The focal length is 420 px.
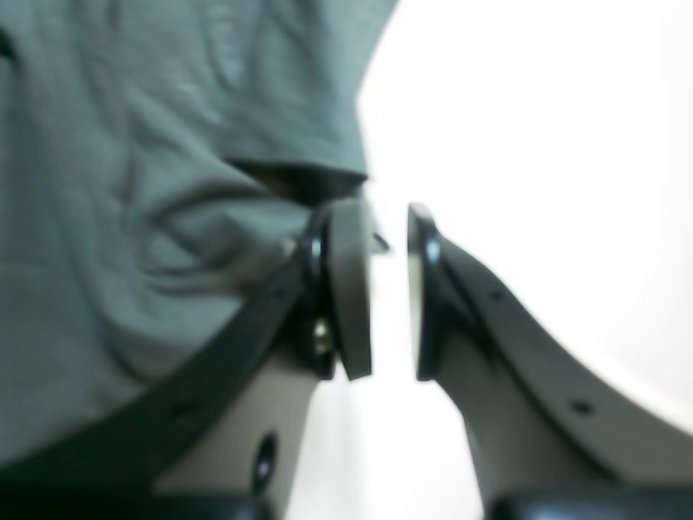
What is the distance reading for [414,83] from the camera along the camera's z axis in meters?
0.20

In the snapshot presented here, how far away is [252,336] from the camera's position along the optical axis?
0.246 ft

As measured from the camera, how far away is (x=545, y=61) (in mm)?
225

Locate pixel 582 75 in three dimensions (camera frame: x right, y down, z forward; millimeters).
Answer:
(136, -106, 232)

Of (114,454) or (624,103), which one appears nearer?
(114,454)

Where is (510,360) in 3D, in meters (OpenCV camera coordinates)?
(0.026, 0.016, 0.064)

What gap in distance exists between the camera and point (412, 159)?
204 mm

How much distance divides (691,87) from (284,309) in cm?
32.3

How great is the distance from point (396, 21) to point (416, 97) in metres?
0.04

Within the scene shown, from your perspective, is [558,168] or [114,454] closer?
[114,454]

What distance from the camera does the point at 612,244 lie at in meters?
0.24

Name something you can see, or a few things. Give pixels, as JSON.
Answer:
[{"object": "t-shirt", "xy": [84, 216]}]

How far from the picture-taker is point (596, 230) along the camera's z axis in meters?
0.24

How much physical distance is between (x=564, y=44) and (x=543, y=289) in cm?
13.8

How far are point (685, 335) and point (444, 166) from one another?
209 millimetres

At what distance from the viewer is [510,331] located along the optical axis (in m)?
0.07

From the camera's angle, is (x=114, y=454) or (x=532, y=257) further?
(x=532, y=257)

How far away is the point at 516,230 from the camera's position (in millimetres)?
221
